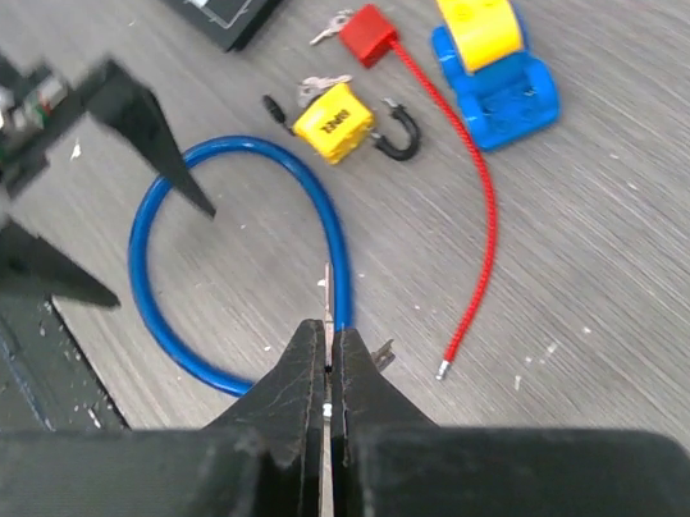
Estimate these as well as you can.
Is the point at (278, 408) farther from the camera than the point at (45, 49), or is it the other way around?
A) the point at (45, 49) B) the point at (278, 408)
A
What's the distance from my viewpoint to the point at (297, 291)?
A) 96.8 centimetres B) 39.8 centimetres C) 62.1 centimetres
B
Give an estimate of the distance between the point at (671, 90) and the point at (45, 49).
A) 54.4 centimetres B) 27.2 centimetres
A
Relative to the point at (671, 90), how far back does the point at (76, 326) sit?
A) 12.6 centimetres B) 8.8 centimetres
A
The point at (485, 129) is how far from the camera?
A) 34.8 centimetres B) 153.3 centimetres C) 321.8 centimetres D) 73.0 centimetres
A
